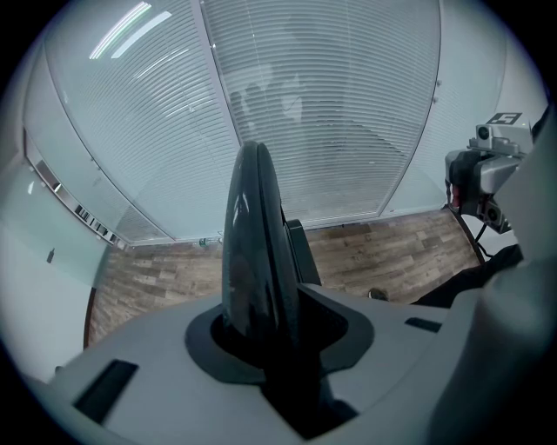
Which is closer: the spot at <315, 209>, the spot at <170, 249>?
The spot at <315, 209>.

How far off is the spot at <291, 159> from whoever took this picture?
0.713 m.

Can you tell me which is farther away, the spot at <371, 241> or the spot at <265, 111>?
The spot at <371, 241>.

